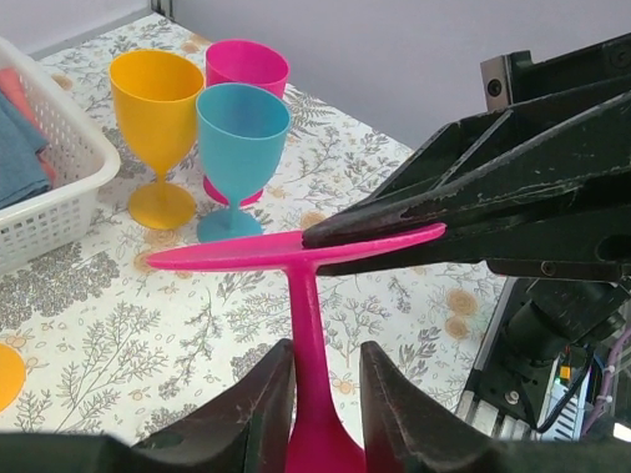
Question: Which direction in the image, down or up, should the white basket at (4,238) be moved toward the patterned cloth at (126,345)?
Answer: down

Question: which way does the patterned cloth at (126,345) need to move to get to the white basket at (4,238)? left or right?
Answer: left

